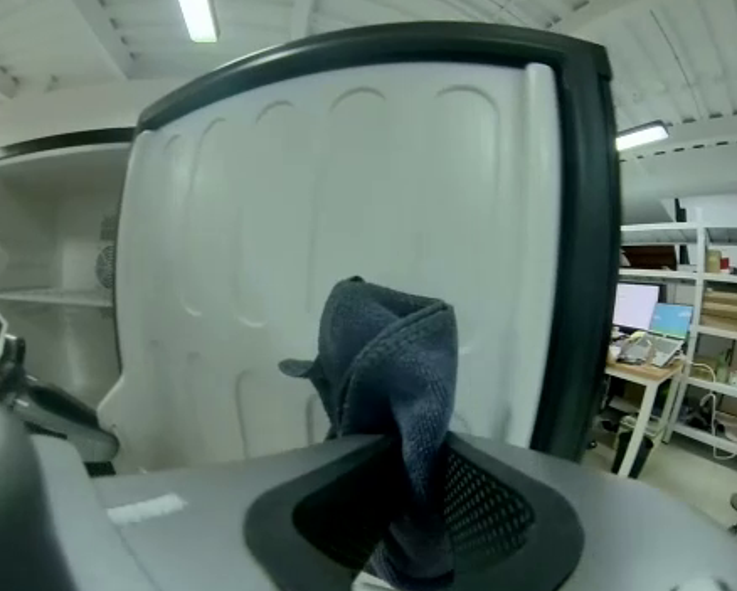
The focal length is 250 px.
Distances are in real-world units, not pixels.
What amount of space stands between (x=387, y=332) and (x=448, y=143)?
99mm

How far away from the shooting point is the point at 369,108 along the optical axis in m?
0.132

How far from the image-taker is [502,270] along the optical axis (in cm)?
10.7

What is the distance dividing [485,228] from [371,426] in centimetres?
10.3

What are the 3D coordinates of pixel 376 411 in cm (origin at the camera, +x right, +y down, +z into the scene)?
(0.2, 4.7, 9.7)

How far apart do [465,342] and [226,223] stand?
0.560 ft

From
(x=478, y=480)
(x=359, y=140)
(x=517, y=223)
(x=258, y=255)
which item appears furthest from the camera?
(x=258, y=255)

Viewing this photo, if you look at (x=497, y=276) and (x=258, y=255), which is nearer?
(x=497, y=276)

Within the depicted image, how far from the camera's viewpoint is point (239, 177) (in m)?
0.165

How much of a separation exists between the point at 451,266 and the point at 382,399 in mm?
68

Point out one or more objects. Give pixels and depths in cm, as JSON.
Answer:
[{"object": "cloth", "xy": [392, 371], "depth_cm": 9.3}]

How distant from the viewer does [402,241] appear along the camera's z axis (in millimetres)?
125

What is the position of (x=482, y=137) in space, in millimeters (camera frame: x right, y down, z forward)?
(53, -81, 108)

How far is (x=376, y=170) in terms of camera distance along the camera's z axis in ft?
0.426

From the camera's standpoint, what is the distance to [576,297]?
0.098 m

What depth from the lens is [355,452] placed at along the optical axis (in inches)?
3.18

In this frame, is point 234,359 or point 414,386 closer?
point 414,386

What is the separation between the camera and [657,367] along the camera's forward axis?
83.7cm
